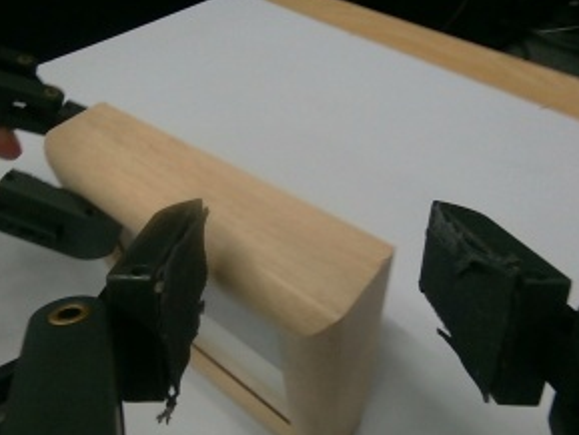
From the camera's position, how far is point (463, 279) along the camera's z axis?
8.1cm

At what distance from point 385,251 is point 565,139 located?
11.04 inches

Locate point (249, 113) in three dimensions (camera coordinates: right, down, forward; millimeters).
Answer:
(-34, -87, 364)

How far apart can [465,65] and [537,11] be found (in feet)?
5.362

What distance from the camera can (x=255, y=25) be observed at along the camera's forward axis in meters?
0.483

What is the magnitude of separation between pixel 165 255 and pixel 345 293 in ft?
0.165

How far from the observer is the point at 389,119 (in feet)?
1.138

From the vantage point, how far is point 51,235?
0.142 m

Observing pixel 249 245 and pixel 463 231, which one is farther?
pixel 249 245

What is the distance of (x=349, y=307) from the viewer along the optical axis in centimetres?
10.5

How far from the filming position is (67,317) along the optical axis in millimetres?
65

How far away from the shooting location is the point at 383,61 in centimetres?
41.1

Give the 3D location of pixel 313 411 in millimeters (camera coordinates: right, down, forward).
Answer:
(7, 61, 138)

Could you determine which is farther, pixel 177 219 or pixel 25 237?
pixel 25 237

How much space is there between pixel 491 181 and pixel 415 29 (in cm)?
28.2

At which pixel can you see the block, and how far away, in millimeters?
(249, 235), 118 millimeters

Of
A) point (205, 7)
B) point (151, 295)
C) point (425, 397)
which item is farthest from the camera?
point (205, 7)

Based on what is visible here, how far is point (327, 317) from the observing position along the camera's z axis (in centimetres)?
10.3
